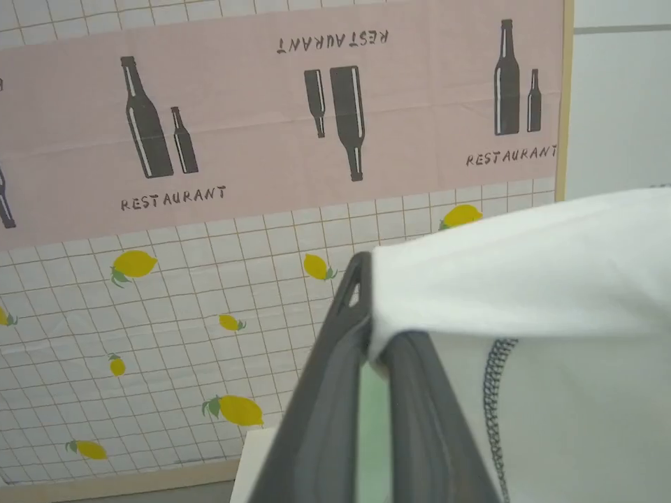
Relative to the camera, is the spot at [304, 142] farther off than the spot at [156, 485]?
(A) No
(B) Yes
A

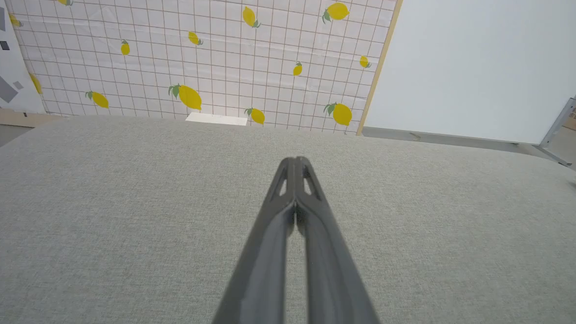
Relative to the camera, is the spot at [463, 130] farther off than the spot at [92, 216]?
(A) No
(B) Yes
B

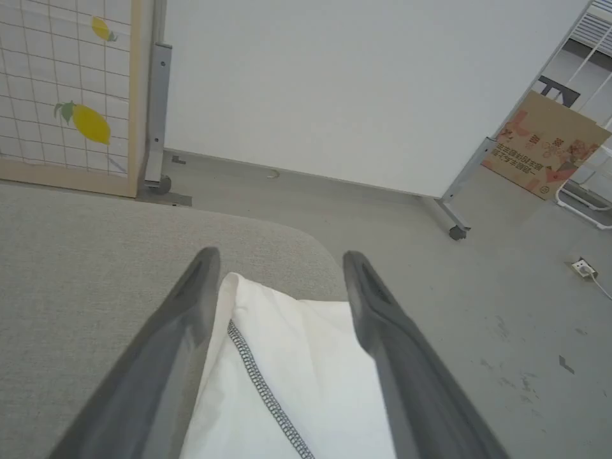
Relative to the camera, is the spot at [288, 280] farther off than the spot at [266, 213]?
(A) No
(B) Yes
A

